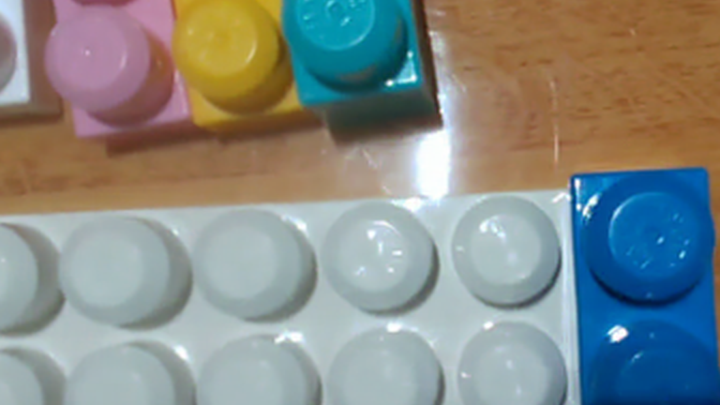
Need depth of the point at (x=378, y=384) from the camera. Use millimetres. Leave out the unit.
236
Find the distance between the point at (x=656, y=144) and the camera. Use millimetres. Leave out the unit.
265
I need the actual distance from the point at (x=521, y=346) to the point at (x=378, y=384), not the on-screen one. Use millimetres. Leave out the unit.
36
